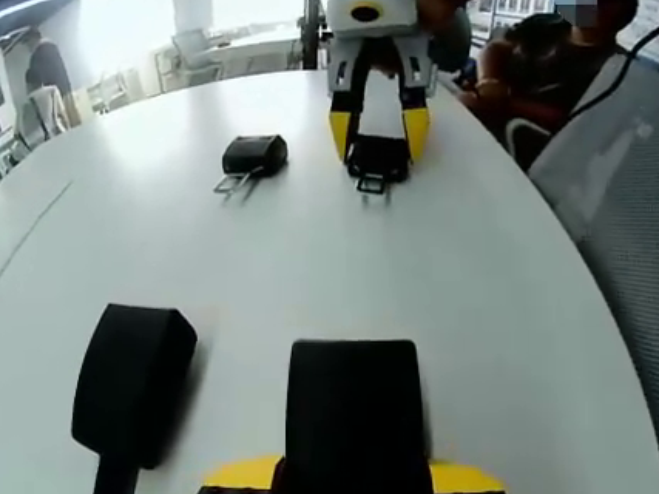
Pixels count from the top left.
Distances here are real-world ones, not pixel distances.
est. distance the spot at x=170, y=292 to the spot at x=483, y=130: 0.384 meters
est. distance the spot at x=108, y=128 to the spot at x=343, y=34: 0.515 meters
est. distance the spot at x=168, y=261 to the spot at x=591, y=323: 0.280 meters
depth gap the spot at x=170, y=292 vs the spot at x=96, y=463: 0.080 meters
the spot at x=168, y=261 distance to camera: 0.204 meters
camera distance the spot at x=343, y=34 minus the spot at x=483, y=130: -0.102 meters
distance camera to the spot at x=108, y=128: 0.515 meters
